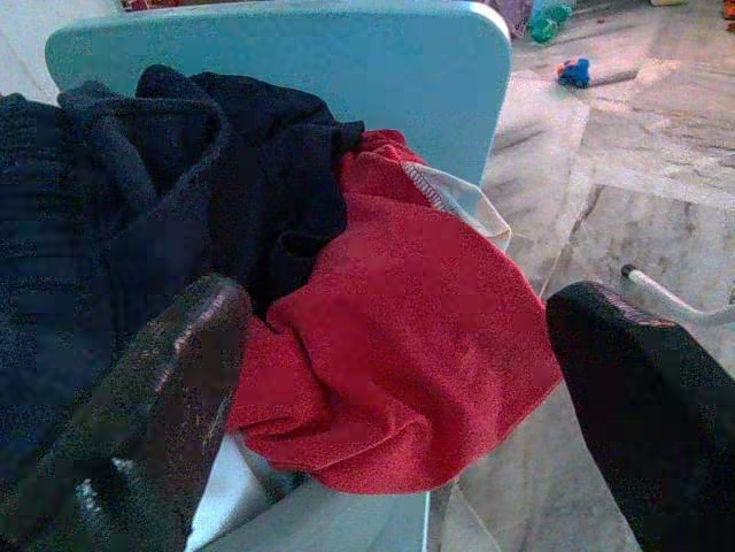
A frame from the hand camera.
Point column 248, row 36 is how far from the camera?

Point column 248, row 36 sits about 32.1 centimeters away.

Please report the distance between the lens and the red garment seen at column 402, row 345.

Maybe 16.7 centimeters.

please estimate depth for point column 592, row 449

8.8 centimeters.

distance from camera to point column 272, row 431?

Roughly 15.9 centimeters.

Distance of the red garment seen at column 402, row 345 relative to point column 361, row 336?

Looks like 1.6 centimeters.

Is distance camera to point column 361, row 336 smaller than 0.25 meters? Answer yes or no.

Yes.

